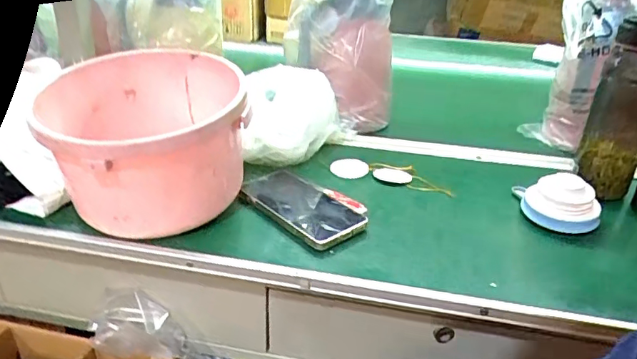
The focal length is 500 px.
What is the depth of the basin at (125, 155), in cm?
56.8
